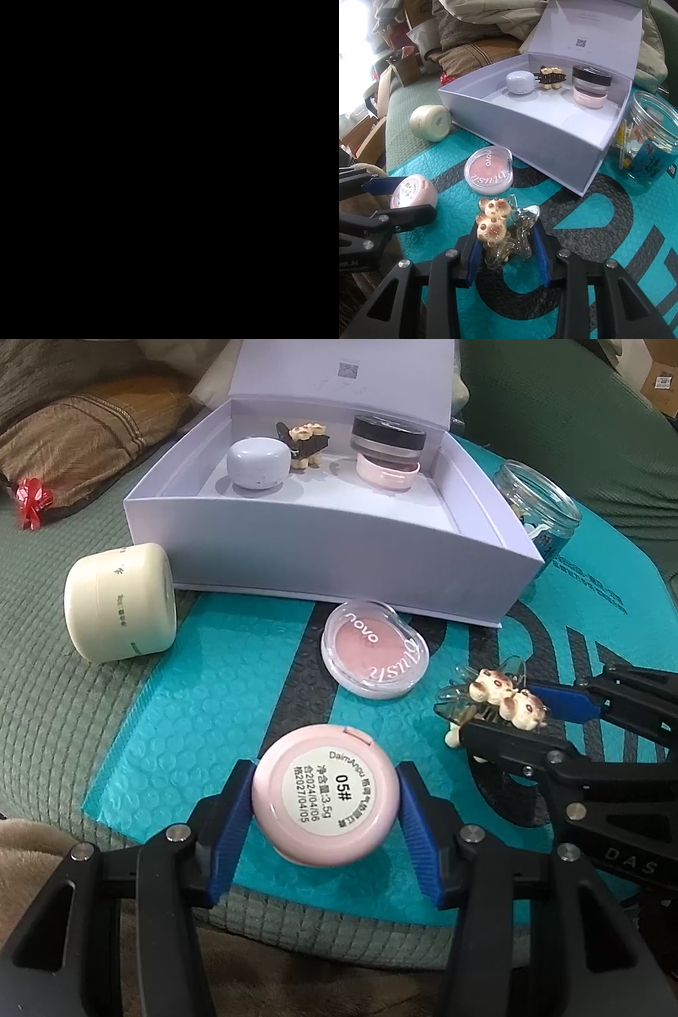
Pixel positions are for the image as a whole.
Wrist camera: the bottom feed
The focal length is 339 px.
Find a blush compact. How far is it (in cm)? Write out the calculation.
Location: (373, 649)
Opposite edges: (331, 613), (411, 690)
Apparent size = √((411 - 331)² + (690 - 613)²) = 111 px
Physical size ≈ 5.7 cm
Distance = focal length · physical size / apparent size = 339 · 5.7 / 111 = 17.4 cm
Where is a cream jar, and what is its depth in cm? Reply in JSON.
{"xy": [122, 608], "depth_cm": 12.5}
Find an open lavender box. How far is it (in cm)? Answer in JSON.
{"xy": [331, 566], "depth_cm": 16.6}
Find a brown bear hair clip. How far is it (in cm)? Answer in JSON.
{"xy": [304, 440], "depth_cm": 23.6}
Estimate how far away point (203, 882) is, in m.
0.06
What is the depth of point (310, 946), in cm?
11.7
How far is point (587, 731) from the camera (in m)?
0.19
